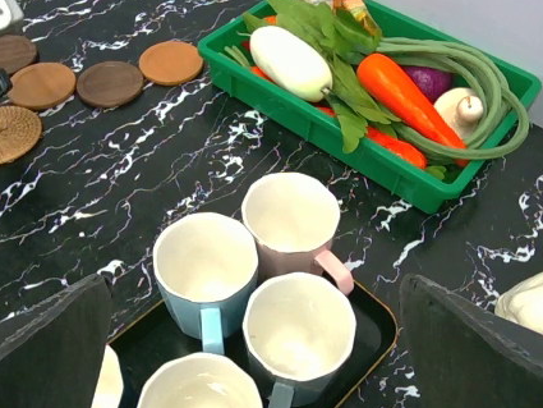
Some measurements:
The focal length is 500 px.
1. If the arm adds an item to the right end of the row formed by the pink cup at (290, 212) and the light blue cup at (205, 255), which one does it go next to, the light blue cup at (205, 255) or the pink cup at (290, 212)?
the pink cup
2. If a detector's box slid from the pink cup at (290, 212) onto the light blue cup at (205, 255) by mistake, did it slide left or right?
left
3. Hit the black tray at (151, 342) sideways toward the farthest side edge of the frame. Which way is that, left or right?
right
